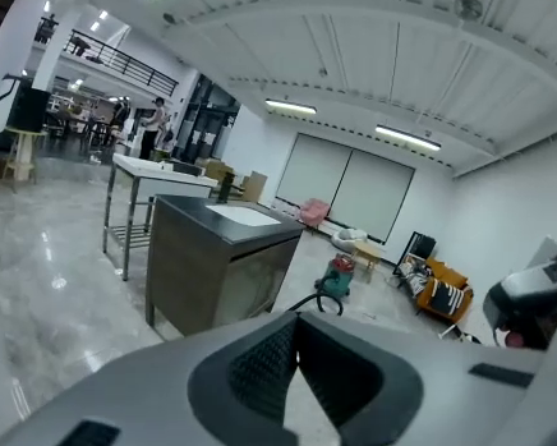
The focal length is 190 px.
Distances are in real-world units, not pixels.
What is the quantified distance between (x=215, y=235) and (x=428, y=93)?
3180mm

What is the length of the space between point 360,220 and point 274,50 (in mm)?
4321

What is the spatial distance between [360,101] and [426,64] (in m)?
1.415

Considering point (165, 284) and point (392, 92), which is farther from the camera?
point (392, 92)

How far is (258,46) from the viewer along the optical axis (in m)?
2.385

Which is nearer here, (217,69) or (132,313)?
(132,313)

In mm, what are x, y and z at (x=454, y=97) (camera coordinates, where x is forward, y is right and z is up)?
(1685, 2282, 1664)

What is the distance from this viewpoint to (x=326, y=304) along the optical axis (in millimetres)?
1843

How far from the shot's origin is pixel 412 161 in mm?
4198

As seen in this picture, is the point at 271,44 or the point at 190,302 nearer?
the point at 190,302

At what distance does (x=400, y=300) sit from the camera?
2478mm

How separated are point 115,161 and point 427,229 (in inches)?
225.66

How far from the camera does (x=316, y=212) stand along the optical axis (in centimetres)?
494.7

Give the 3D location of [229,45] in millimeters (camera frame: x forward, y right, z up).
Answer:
(2503, -868, 2942)

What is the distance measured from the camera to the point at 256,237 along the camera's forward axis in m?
0.750

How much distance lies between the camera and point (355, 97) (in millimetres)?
2854

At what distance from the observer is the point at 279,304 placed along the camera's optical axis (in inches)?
63.54
